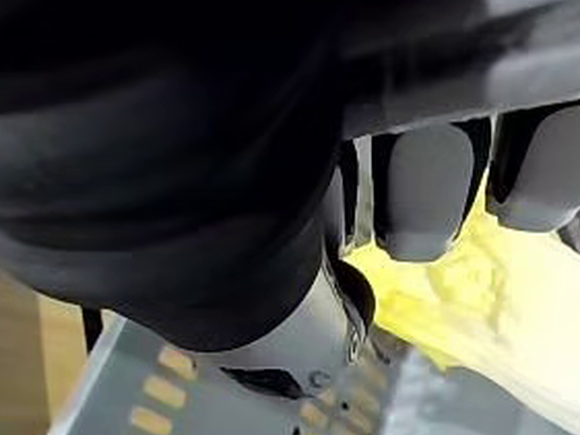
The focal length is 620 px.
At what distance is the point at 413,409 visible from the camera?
13.99 inches

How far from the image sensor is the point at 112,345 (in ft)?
0.80

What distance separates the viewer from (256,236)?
7.1 cm

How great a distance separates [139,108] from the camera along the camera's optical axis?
5.7cm

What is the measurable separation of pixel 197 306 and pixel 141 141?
25 millimetres

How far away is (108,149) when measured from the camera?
2.32 inches

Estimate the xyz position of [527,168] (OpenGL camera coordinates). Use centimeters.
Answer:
(3.8, 0.8, -10.2)

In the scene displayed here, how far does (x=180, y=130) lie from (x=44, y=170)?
1.3 cm

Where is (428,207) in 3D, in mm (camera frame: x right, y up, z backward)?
(24, 2, -110)

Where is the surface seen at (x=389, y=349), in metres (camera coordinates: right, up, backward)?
(0.060, -0.080, -0.367)

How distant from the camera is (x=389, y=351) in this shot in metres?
0.37

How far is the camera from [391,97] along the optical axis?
0.248ft

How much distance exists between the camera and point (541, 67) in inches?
2.70

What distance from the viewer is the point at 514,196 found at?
10.8 cm
